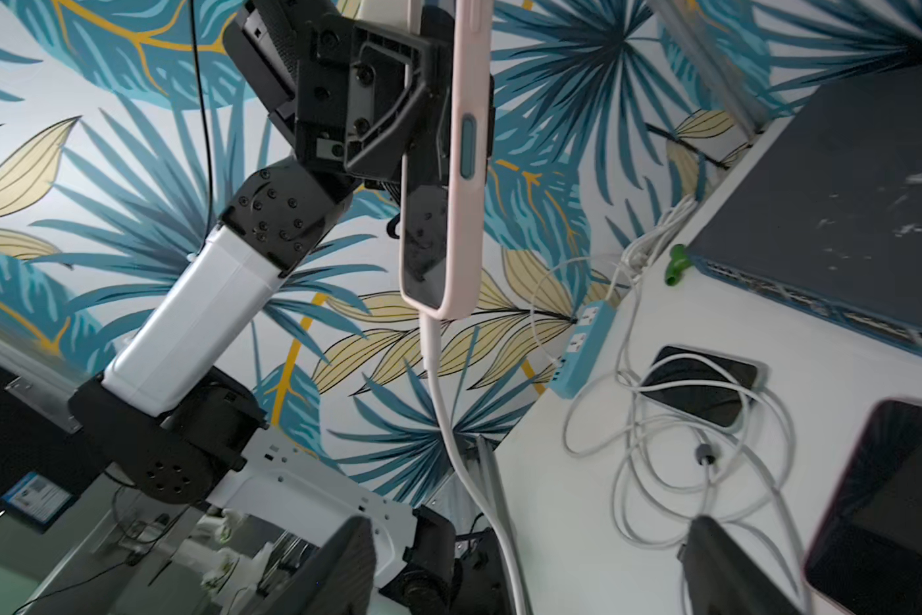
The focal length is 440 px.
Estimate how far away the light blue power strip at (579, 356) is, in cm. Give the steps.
Physical size ~ 16.2 cm
Edges: (561, 396), (604, 301)
Size in pixels = sqrt((604 - 561)**2 + (396 - 301)**2) = 104 px
Depth = focal length * physical size / size in pixels = 440 * 16.2 / 104 = 68.5 cm
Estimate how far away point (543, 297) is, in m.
0.80
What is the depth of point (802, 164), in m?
0.54
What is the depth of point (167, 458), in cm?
35.6
